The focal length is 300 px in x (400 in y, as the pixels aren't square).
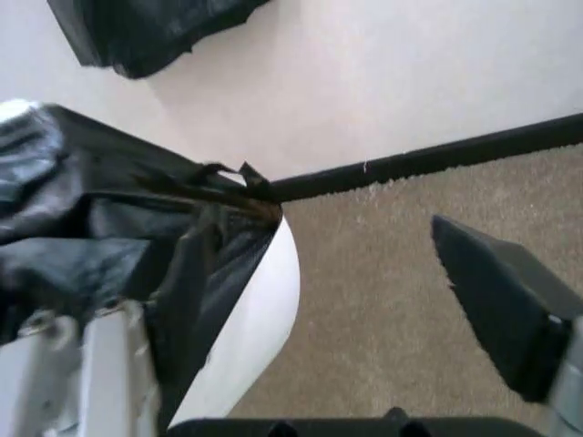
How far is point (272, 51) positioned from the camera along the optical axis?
1.474 feet

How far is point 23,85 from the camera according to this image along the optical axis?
0.499 m

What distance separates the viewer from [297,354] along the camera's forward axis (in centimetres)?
52.6

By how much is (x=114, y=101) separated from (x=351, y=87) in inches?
16.32

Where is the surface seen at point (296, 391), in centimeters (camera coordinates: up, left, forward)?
(-21.8, -1.3, 49.8)

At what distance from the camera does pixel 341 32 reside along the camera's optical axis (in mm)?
424

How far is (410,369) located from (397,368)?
0.063 feet

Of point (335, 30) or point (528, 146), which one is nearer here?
point (335, 30)

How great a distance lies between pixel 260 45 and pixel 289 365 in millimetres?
402

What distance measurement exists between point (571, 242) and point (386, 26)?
1.288 feet

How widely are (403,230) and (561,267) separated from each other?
0.237 metres

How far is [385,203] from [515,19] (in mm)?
290

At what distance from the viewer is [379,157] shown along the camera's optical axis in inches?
22.92

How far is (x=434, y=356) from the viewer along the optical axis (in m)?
0.459

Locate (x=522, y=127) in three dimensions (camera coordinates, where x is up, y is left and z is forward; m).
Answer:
(0.125, -0.418, 0.520)

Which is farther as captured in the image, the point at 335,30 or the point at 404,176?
the point at 404,176

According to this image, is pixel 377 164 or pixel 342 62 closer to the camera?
pixel 342 62

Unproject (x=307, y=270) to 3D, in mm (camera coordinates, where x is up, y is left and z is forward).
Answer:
(-76, -37, 591)

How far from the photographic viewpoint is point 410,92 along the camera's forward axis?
1.589ft

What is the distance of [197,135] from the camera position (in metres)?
0.567

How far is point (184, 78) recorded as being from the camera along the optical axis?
0.490 metres
